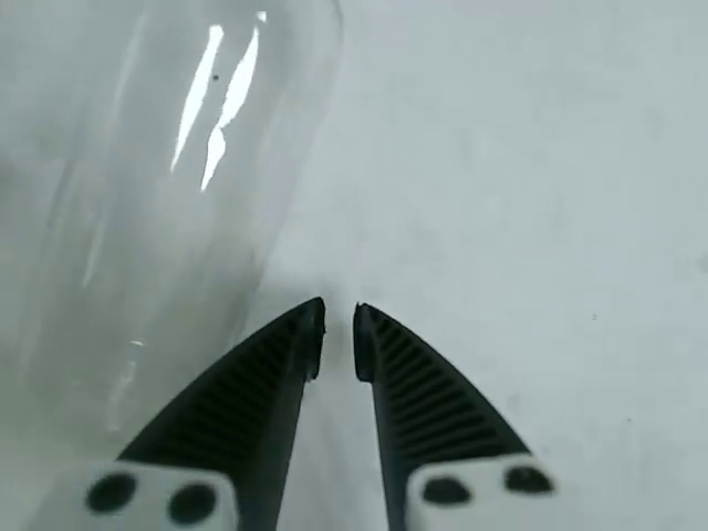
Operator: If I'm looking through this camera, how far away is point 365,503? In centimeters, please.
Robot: 16
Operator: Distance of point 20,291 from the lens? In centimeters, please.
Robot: 13
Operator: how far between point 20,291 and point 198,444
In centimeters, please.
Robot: 8
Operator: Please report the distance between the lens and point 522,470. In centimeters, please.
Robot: 8
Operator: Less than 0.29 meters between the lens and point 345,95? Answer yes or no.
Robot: Yes.
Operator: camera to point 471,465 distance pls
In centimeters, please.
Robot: 8
